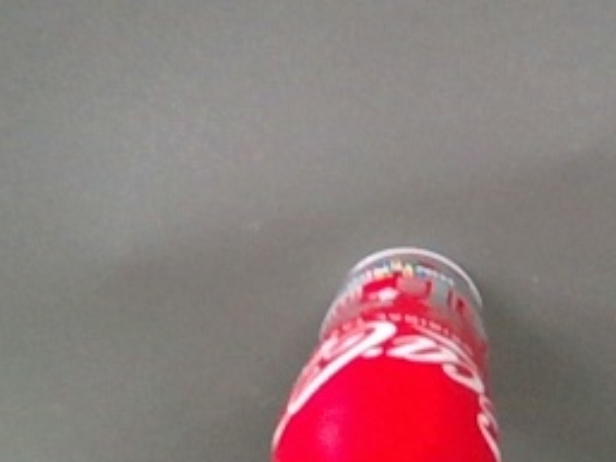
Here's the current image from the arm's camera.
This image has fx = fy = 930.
Please tell me whether point (x=442, y=377) or point (x=140, y=51) is farther from the camera.
1. point (x=442, y=377) 2. point (x=140, y=51)

2

Please tell me whether point (x=516, y=269) or point (x=454, y=372) is farther from the camera.
1. point (x=516, y=269) 2. point (x=454, y=372)

1

How far from point (x=516, y=269) is point (x=336, y=82)?
1. 89 millimeters 2. 148 millimeters

1

